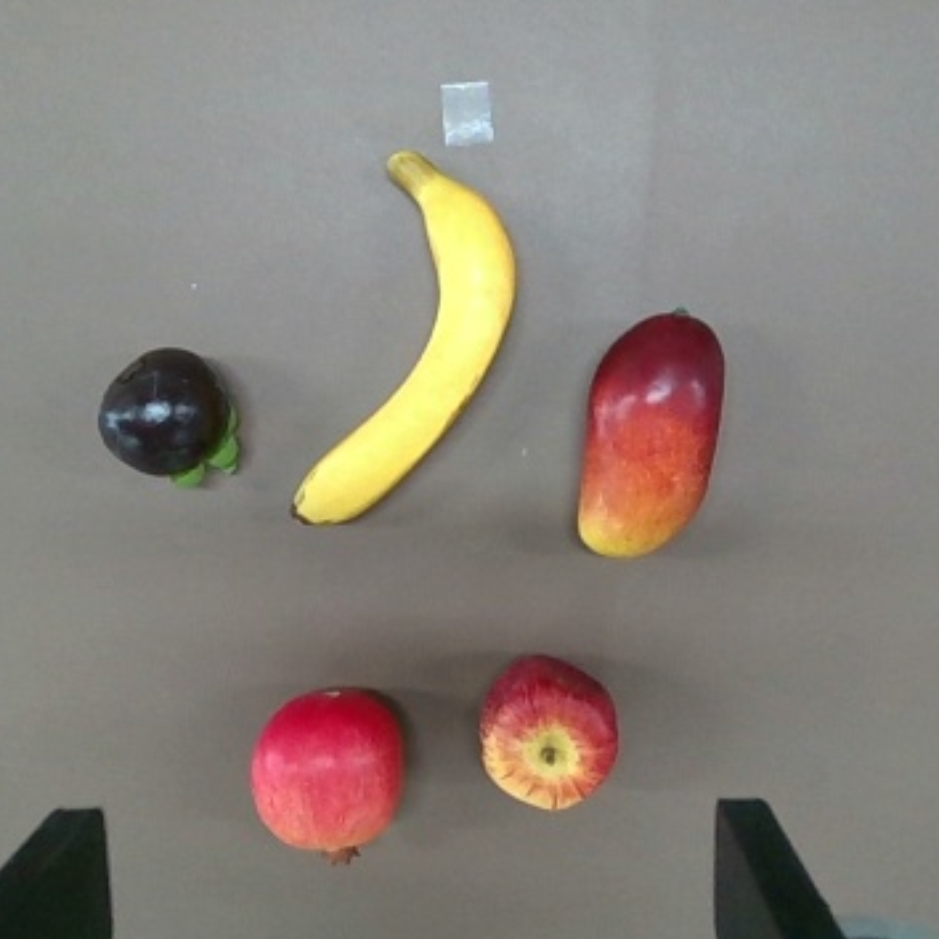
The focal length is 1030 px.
If you cut the photo vertically between the dark purple fruit near 165,420 and the apple near 547,717, would the apple near 547,717 be on the left-hand piece? Answer: no
Scanning this photo from top to bottom, which do you reach first, the apple near 547,717 or the dark purple fruit near 165,420? Answer: the dark purple fruit
If the box drawn around the dark purple fruit near 165,420 is expanded until it covers the apple near 547,717 too, which vertical edge of the box stays where it was, the left or right one? Answer: left
